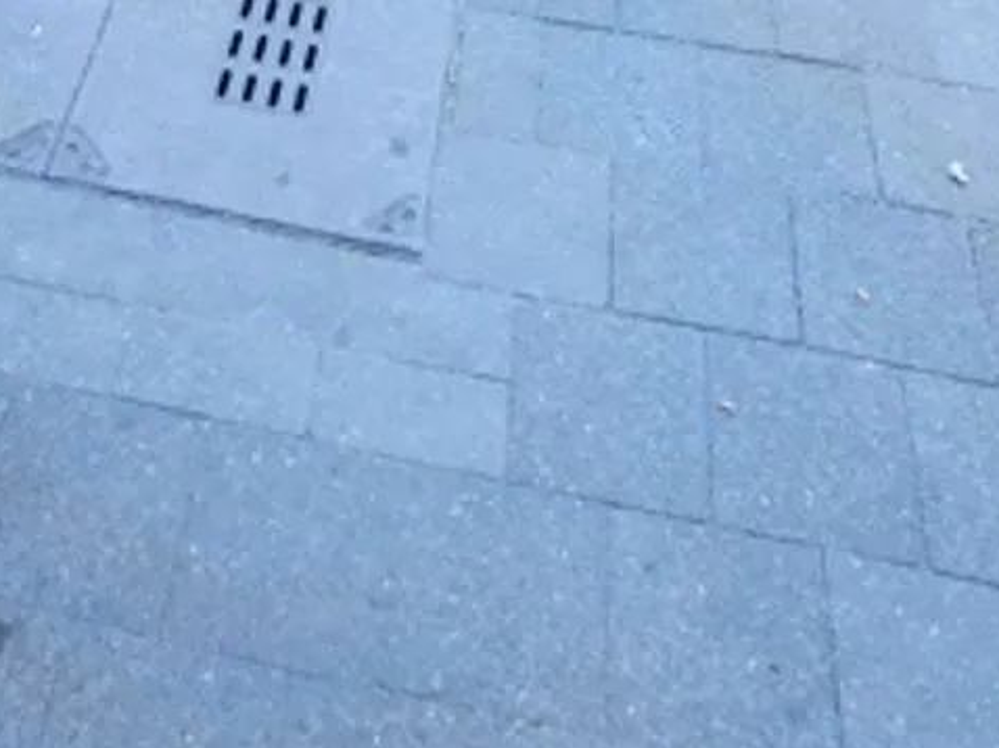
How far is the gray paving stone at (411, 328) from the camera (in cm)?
301.0
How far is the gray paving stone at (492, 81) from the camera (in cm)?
352.3
